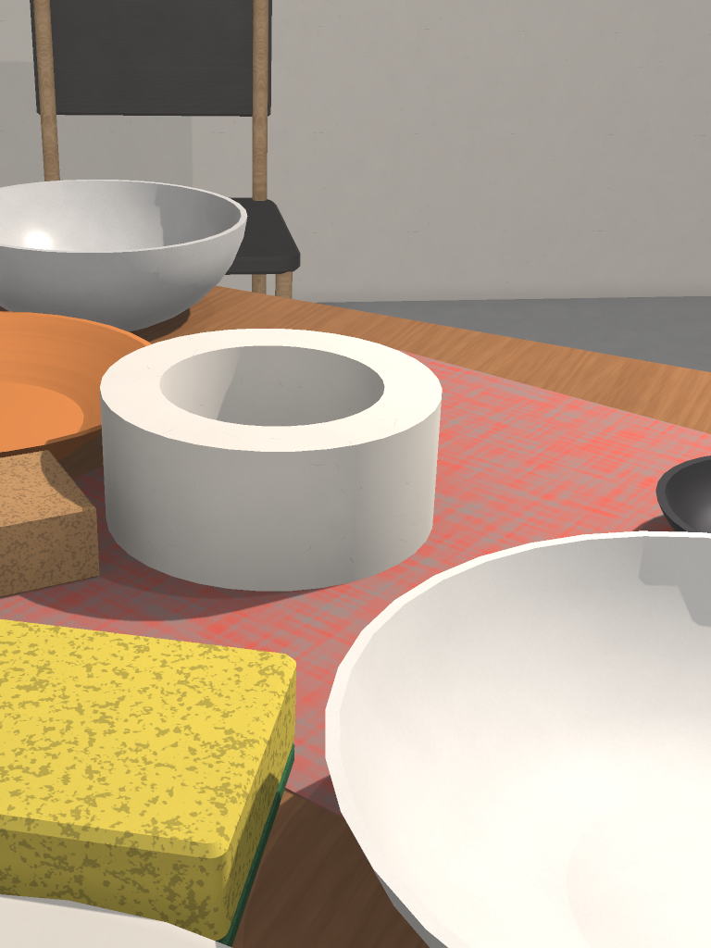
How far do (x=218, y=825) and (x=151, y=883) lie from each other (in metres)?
0.018

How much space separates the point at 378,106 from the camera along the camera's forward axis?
3.246 m

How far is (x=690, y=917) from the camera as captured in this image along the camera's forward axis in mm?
284

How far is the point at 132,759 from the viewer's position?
28.3cm

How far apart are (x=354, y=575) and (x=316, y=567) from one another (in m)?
0.014

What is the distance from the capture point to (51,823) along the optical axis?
0.264 meters

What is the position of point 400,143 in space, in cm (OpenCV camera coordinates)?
(11.3, -82.9, 329.4)

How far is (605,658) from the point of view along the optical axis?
34.5cm

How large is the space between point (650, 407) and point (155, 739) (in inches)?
13.40

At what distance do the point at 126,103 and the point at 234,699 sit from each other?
2.217 meters

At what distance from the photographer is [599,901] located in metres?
0.288

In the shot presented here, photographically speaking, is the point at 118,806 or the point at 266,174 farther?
the point at 266,174

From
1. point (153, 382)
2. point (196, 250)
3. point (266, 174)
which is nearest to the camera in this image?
point (153, 382)

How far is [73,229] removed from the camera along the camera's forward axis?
2.294 feet

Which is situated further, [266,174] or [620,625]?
[266,174]

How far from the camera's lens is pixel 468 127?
130.20 inches

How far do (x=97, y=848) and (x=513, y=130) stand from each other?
10.636 ft

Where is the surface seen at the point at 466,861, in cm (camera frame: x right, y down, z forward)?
(2.4, 8.5, 28.7)

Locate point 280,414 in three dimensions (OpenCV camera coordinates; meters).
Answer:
(-0.028, -0.022, 0.491)

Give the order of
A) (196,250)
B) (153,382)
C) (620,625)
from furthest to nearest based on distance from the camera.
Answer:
(196,250) > (153,382) > (620,625)

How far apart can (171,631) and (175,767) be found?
111mm

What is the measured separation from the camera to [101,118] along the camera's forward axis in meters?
3.145

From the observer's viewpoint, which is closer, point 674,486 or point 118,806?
point 118,806
